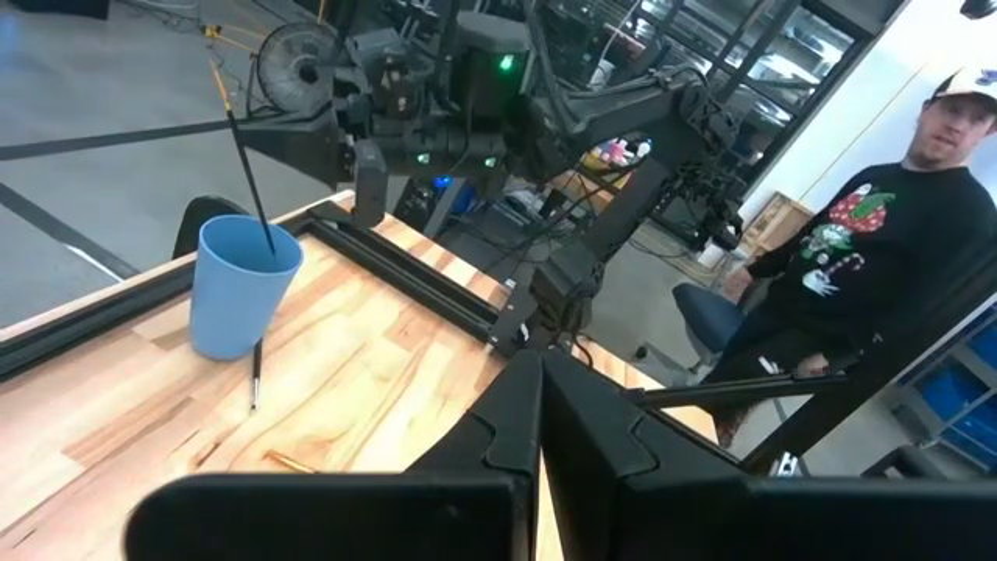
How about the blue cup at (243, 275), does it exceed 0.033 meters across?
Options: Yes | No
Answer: Yes
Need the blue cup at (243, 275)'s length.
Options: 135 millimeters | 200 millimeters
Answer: 135 millimeters
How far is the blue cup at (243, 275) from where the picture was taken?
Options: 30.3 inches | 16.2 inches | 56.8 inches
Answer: 16.2 inches
